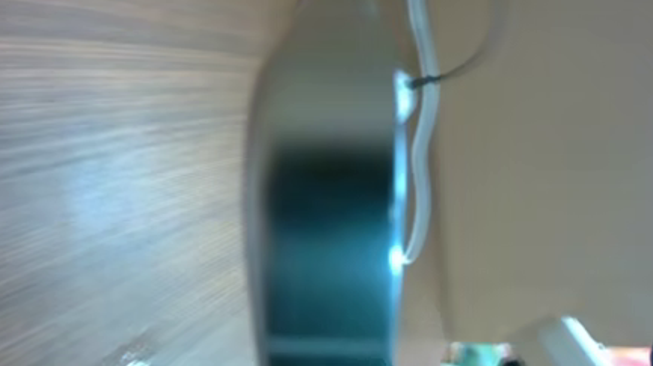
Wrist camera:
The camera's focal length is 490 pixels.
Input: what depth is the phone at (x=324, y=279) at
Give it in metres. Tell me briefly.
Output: From the viewpoint of this photo, the phone at (x=324, y=279) is 0.050 m away.
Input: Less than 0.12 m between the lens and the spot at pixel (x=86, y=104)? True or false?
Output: false
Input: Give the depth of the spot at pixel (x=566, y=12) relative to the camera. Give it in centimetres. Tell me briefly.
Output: The estimated depth of the spot at pixel (x=566, y=12) from the camera is 78.5 cm.
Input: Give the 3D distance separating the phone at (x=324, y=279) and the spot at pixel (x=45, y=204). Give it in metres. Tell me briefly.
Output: As the crow flies, the phone at (x=324, y=279) to the spot at pixel (x=45, y=204) is 0.189 m.
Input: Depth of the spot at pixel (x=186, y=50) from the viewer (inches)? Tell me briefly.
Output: In camera coordinates, the spot at pixel (x=186, y=50) has a depth of 11.2 in.
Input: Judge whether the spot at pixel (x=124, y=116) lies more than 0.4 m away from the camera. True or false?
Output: false
